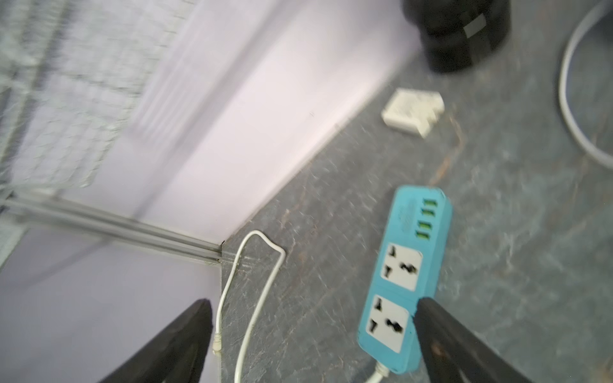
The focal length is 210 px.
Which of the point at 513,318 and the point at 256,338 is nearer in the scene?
the point at 513,318

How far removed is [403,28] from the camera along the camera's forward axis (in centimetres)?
35.7

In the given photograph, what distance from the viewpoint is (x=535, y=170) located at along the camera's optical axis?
0.194 metres

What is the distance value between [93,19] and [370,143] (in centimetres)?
38.7

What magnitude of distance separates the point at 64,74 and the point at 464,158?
506mm

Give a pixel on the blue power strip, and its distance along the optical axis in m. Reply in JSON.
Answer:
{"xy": [404, 275], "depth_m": 0.206}

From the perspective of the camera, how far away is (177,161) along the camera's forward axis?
1.286ft

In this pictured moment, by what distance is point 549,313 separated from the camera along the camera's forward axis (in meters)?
0.159

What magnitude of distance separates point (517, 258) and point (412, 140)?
0.538ft

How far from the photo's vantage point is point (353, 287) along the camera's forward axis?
266 millimetres

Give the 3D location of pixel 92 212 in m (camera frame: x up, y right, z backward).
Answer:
(-0.042, -0.405, -0.402)

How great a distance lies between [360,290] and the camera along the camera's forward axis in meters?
0.259

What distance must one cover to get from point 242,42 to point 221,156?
0.186 metres

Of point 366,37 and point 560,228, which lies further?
point 366,37

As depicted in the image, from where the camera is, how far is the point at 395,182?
28.4cm

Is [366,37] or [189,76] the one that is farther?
[366,37]

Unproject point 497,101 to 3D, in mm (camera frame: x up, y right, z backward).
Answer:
(91, 209, -238)

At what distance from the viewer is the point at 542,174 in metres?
0.191
